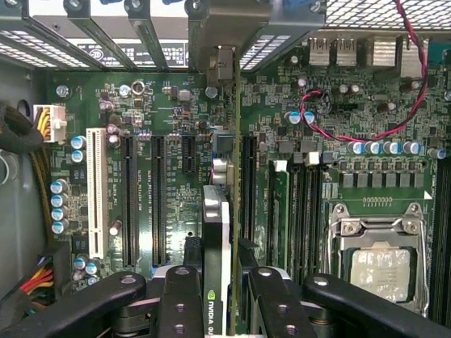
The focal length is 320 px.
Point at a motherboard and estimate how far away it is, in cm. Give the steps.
Location: (344, 209)
Edges: (52, 168), (435, 178)
Span in the image = √((435 − 52)² + (178 − 168)²) = 383 px
Real span ≈ 27.1 cm
Depth = focal length × real span / span in the image = 320 × 27.1 / 383 = 22.6 cm
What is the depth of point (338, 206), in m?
0.226
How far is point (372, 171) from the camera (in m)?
0.225
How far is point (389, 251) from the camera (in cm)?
22.5
